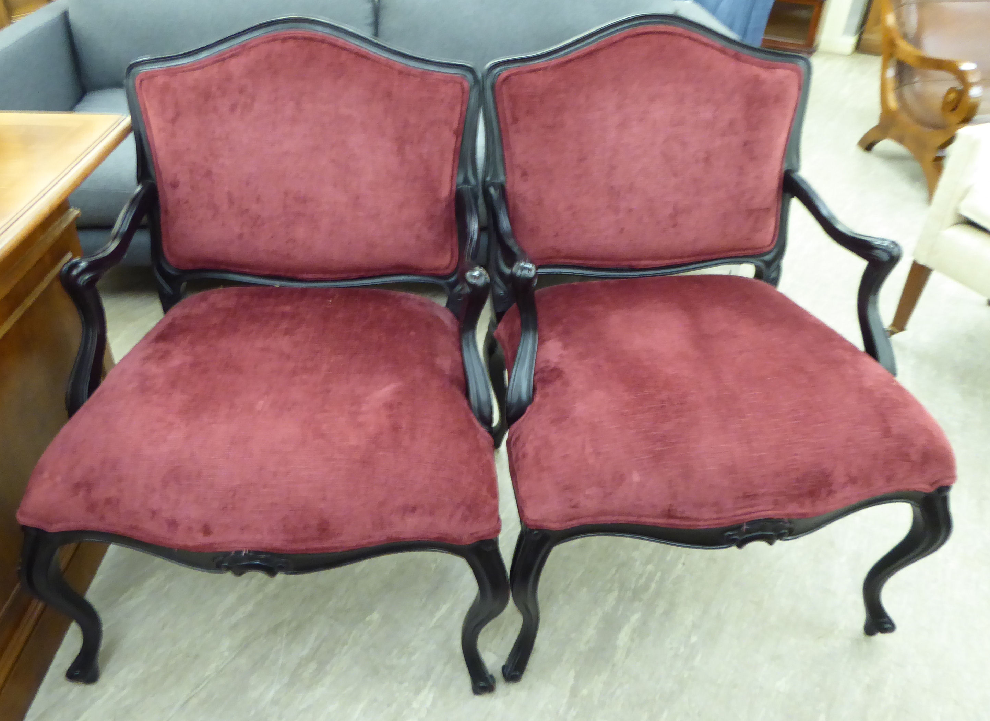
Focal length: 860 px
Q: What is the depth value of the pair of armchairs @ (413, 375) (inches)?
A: 51.5 inches
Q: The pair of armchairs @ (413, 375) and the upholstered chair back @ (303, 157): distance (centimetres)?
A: 42.7 centimetres
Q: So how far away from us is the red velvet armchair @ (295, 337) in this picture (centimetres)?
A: 137.3 centimetres
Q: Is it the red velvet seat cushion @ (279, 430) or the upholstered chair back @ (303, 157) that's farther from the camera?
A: the upholstered chair back
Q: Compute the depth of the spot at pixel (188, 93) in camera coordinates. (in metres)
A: 1.395 metres
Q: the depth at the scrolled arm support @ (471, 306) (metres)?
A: 1.319 metres
